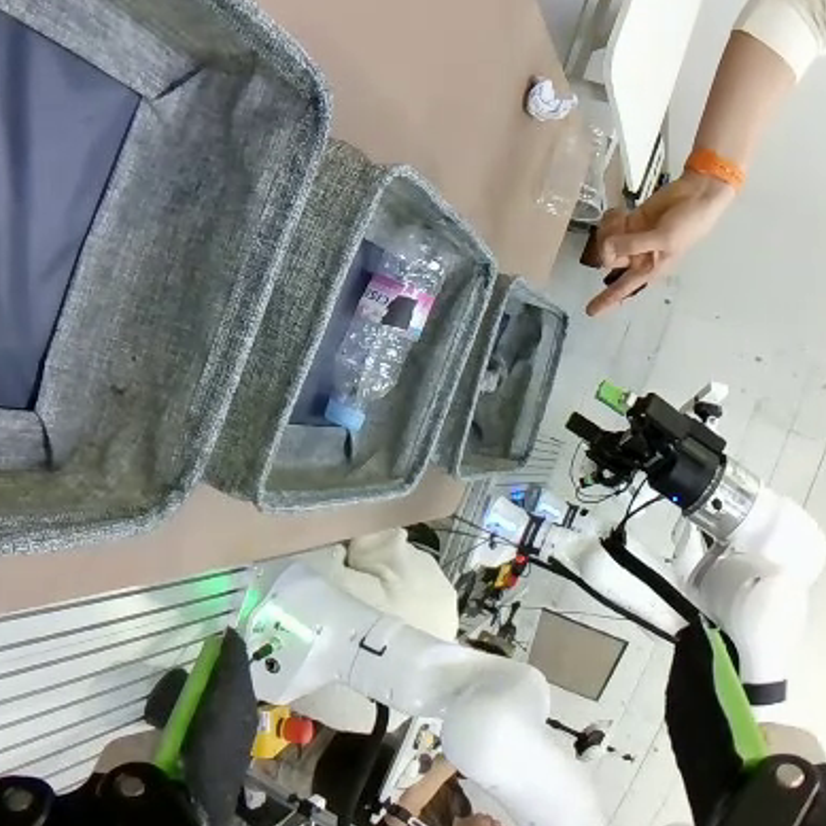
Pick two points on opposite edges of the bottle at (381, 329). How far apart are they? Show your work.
Real span ≈ 4.9 cm
Endpoints: (355, 317), (411, 343)
Span in pixels = √((411 - 355)² + (343 - 317)²) = 62 px
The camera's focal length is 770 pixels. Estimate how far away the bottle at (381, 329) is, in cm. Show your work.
Distance = focal length · real span / span in pixels = 770 · 4.9 / 62 = 60.9 cm
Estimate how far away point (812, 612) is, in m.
3.32
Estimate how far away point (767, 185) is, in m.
3.23
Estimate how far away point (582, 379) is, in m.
3.71
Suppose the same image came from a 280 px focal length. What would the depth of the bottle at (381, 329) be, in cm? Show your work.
Distance = focal length · real span / span in pixels = 280 · 4.9 / 62 = 22.1 cm
